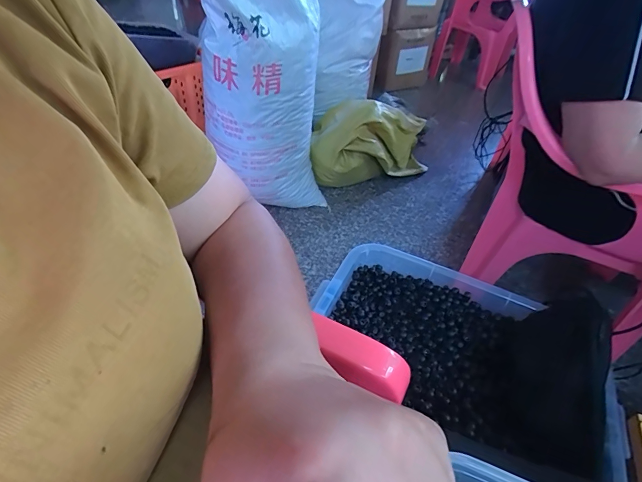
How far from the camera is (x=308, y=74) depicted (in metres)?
1.099

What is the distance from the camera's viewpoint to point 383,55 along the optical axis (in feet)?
7.475

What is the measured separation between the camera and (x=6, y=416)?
11.0cm

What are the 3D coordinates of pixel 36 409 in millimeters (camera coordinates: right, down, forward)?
(-88, 52, 115)

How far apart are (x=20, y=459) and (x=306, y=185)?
3.797 feet

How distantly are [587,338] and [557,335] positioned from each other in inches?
1.67

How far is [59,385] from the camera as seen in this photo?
121 mm

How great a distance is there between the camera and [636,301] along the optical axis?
2.319 ft

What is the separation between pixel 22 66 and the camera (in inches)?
5.57

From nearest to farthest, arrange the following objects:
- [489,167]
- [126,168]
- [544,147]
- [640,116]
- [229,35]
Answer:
[126,168]
[640,116]
[544,147]
[229,35]
[489,167]

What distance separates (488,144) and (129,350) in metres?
1.602

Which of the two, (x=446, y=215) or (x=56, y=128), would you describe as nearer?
(x=56, y=128)

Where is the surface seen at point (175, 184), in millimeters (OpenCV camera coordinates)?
(-90, -35, 231)

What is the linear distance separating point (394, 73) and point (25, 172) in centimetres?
241.8

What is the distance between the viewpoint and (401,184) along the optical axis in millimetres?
1415

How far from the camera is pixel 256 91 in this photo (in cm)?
102.4

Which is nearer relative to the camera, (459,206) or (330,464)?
(330,464)

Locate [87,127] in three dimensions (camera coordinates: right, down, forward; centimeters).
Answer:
(-9.9, -4.8, 15.7)

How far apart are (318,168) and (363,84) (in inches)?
19.99

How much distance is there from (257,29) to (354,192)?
632mm

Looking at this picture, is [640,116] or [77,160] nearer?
[77,160]

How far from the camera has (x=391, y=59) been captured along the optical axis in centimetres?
223.2

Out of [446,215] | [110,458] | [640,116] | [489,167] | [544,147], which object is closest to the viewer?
[110,458]
